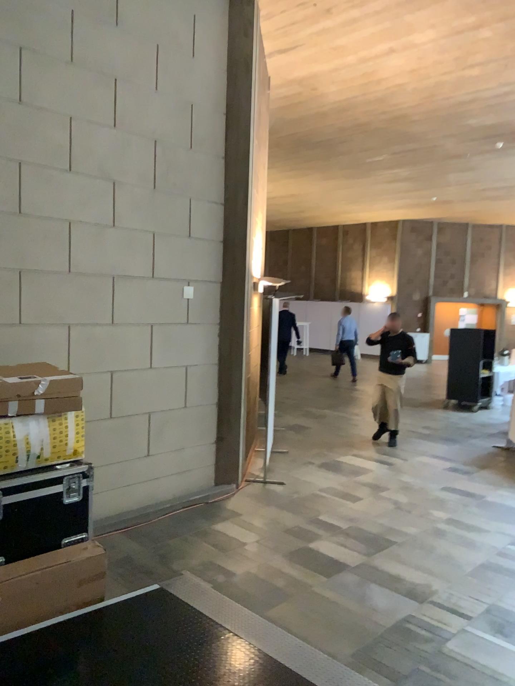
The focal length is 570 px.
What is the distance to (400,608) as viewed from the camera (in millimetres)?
3582

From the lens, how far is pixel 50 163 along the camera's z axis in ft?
14.1

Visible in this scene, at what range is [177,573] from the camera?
3.93 meters

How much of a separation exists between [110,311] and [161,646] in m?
2.60

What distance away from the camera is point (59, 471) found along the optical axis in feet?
11.6

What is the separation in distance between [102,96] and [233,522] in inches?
141

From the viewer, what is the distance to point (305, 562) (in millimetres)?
4145

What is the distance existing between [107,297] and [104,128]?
1332 mm

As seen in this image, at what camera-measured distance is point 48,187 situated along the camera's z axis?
4.28 meters

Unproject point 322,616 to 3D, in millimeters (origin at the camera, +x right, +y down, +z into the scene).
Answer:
(382, 1663, 3465)

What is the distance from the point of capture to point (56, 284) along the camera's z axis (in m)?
4.40

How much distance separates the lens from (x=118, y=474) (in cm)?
488

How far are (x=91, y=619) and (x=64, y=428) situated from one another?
1.15 metres

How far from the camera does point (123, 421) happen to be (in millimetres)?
4883

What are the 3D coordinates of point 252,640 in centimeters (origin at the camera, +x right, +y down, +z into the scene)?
(-4, 167, 319)

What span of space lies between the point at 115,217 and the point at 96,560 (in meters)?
2.64

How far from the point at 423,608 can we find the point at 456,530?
4.49ft

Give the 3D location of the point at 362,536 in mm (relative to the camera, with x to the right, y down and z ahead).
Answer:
(834, 1573, 4629)
